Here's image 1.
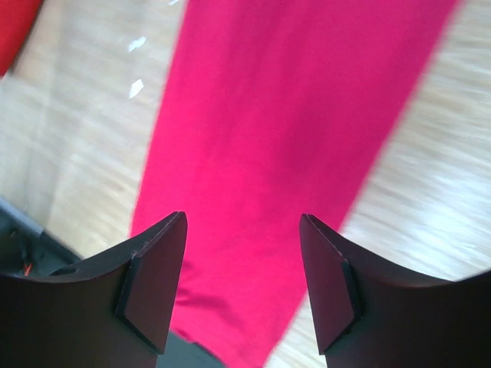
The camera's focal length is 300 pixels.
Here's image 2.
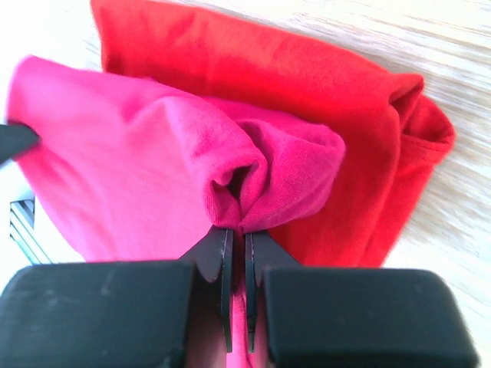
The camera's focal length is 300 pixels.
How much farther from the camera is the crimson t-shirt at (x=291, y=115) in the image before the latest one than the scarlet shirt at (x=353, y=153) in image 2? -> 9.9 cm
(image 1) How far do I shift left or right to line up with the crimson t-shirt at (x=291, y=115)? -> 3.9 cm to the right
